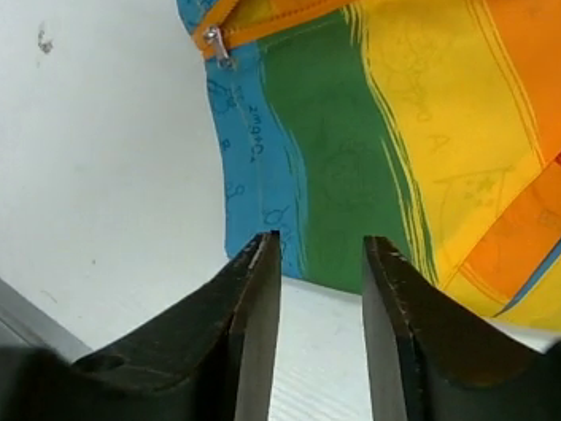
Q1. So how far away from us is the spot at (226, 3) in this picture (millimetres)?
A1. roughly 317mm

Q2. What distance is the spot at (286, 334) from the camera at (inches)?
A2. roughly 12.0in

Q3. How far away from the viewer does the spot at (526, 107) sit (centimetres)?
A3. roughly 24.3cm

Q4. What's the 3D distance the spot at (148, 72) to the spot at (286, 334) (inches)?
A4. roughly 6.6in

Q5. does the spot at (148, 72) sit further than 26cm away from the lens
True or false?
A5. true

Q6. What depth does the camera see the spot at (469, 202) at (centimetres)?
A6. roughly 25.2cm

